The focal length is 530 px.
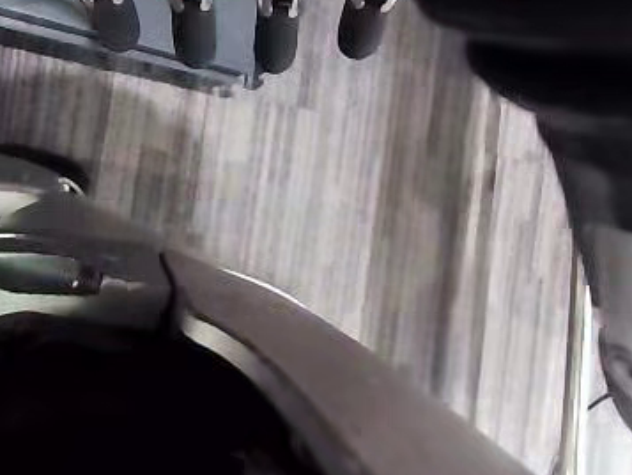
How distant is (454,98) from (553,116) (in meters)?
0.78

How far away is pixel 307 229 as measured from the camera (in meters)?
0.71

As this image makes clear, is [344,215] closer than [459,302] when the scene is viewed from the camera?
Yes

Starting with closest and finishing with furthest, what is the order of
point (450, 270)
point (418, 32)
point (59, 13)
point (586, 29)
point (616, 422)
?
point (586, 29)
point (59, 13)
point (418, 32)
point (450, 270)
point (616, 422)

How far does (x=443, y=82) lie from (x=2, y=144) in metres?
0.60

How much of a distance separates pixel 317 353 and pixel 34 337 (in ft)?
0.27

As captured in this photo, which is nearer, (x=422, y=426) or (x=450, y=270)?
(x=422, y=426)

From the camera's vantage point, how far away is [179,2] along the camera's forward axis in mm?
144

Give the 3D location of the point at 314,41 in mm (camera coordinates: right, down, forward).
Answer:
(-1, -253, 684)

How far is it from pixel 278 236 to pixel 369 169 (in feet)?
0.54

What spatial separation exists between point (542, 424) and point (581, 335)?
0.892 feet

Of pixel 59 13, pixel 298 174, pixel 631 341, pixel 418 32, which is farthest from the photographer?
pixel 418 32

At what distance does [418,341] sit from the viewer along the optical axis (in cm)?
83.4

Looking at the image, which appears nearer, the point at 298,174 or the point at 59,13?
the point at 59,13

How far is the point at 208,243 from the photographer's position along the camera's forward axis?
64.1 centimetres

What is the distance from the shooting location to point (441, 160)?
819 mm

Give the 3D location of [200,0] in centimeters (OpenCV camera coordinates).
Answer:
(-3.2, -6.7, 14.6)

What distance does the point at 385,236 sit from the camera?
2.563 feet

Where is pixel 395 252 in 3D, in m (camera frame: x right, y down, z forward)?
(0.113, 0.020, 0.794)

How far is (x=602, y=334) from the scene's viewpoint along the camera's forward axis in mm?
118

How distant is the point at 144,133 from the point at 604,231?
0.56 metres

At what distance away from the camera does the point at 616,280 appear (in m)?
0.10

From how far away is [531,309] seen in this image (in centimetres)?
96.0
